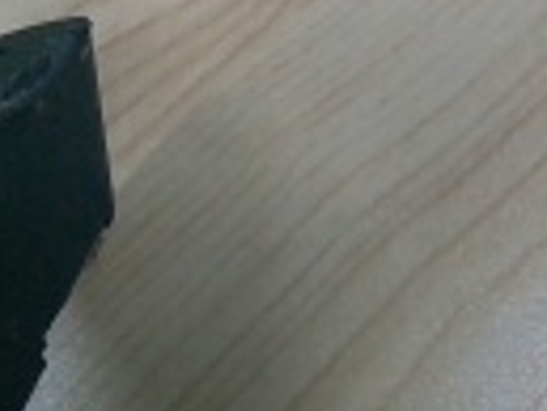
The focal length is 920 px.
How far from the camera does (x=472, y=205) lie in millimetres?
101

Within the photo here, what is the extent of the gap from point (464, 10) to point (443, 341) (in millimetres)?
40

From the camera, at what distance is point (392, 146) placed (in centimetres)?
10.5

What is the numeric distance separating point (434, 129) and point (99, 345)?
0.043 metres

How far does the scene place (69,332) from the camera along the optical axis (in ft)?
0.337

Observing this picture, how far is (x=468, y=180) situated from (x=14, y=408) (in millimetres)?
52

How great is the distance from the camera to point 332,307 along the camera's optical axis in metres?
0.100

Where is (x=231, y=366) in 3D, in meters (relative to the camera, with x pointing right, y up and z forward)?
(-0.004, -0.016, 0.099)

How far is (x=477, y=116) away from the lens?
10.4cm

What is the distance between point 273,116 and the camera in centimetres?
10.7

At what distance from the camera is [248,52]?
11.0 cm

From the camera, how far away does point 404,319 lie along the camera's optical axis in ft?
0.323

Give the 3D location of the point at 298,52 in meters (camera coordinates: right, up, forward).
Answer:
(0.003, 0.018, 0.109)

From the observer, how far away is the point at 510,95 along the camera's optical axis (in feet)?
0.343

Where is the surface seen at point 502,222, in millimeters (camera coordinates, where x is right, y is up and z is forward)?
(25, -2, 100)
